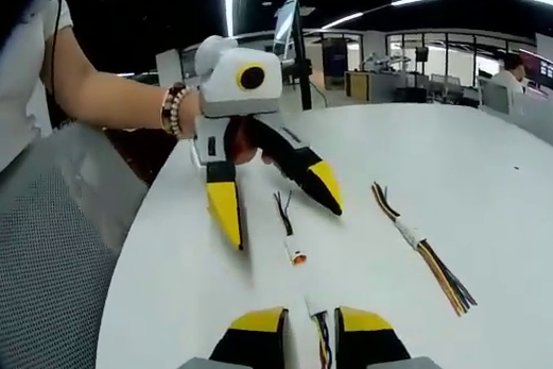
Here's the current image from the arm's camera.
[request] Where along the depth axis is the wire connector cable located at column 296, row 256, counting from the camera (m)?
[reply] 0.164
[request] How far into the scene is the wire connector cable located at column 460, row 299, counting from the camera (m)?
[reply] 0.117
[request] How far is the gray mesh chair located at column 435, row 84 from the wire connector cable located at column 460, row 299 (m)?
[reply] 5.804
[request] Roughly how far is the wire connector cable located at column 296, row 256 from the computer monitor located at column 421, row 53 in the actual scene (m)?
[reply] 5.062
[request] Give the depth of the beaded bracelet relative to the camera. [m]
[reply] 0.205
